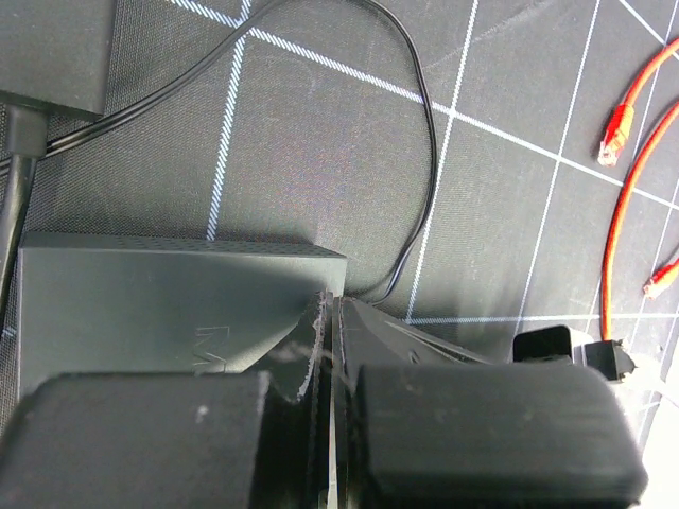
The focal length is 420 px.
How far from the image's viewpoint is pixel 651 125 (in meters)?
0.33

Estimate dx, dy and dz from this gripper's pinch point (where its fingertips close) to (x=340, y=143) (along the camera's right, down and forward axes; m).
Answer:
(0.003, -0.065, 0.025)

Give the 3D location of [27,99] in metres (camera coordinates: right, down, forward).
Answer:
(-0.068, -0.034, 0.089)

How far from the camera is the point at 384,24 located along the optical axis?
6.83 inches

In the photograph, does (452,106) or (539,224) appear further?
(539,224)

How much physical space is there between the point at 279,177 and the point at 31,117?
0.08 metres

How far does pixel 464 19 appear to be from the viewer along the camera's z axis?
19.7cm

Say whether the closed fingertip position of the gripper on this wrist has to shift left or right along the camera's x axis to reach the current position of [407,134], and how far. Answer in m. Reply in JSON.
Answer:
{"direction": "right", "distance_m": 0.034}

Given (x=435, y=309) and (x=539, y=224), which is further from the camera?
(x=539, y=224)

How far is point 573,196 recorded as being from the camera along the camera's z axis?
0.28 m

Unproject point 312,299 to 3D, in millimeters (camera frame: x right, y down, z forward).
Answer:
(-10, 15, 144)

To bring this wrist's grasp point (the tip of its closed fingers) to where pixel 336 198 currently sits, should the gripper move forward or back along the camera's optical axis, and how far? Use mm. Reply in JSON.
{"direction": "forward", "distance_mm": 30}

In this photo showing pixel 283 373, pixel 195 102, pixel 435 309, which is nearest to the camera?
pixel 283 373

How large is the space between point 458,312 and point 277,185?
0.14 m

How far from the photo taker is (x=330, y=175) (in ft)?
0.57

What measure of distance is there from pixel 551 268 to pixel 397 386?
0.29m

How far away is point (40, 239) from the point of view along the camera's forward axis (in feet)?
0.37

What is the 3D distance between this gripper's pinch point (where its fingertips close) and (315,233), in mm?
40

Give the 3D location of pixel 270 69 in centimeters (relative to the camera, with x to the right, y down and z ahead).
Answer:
(-2.6, -6.8, 15.1)

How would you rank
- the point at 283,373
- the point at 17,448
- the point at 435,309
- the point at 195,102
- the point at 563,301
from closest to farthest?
the point at 17,448 → the point at 283,373 → the point at 195,102 → the point at 435,309 → the point at 563,301

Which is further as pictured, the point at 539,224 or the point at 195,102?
the point at 539,224

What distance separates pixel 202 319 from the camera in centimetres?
12.9

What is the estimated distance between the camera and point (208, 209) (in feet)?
0.49

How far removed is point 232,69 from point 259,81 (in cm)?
1.0

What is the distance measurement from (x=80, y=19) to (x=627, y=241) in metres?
0.40

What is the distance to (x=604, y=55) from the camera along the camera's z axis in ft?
0.88

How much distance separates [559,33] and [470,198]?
114 millimetres
